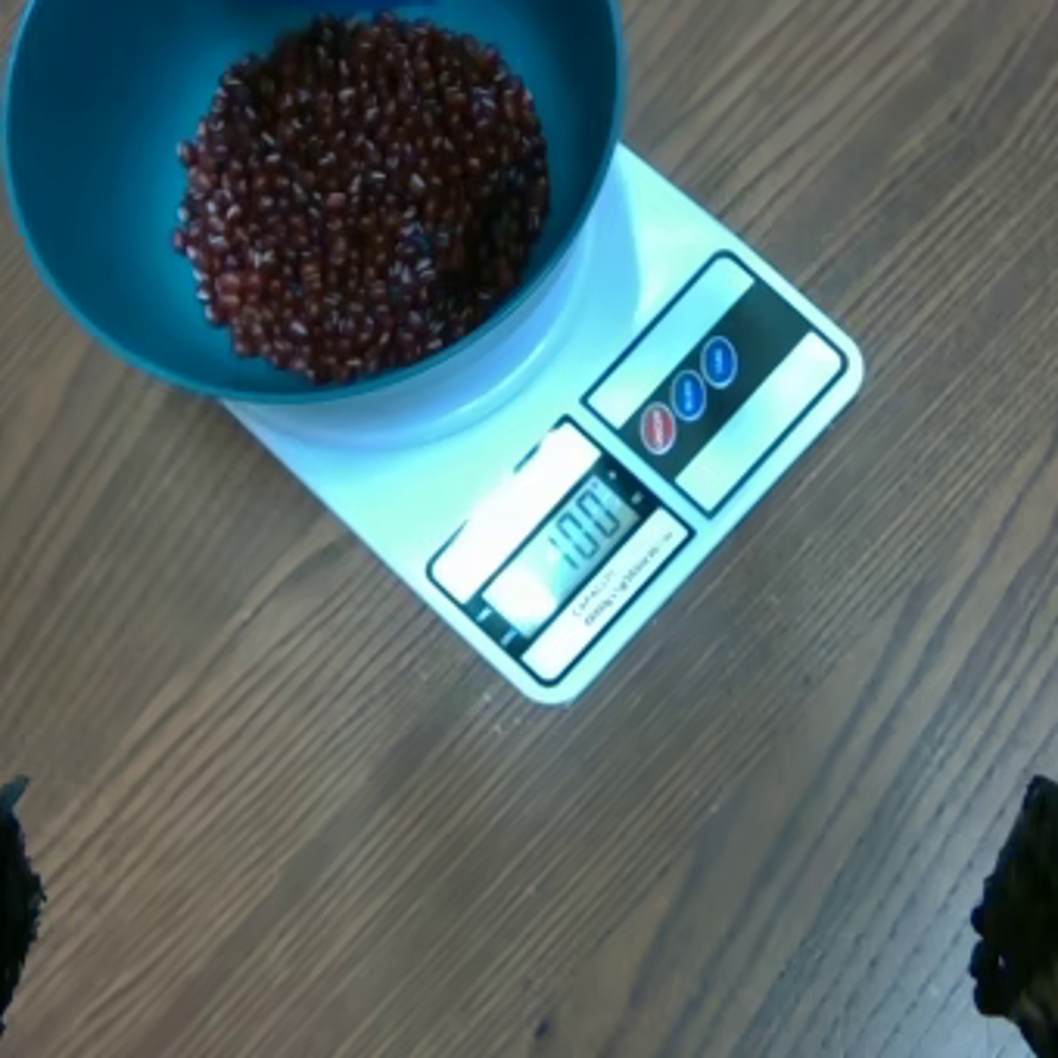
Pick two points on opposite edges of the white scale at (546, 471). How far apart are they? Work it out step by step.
Real size ≈ 15.2 cm
Edges: (391, 564), (720, 224)
Apparent size = √((720 - 391)² + (564 - 224)²) = 473 px
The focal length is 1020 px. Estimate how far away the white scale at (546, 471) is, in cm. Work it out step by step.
Distance = focal length × real size / apparent size = 1020 × 15.2 / 473 = 32.8 cm
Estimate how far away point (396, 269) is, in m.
0.31
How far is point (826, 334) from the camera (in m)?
0.32
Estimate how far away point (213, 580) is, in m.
0.35
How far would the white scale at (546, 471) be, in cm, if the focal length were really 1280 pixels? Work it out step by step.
Distance = focal length × real size / apparent size = 1280 × 15.2 / 473 = 41.1 cm
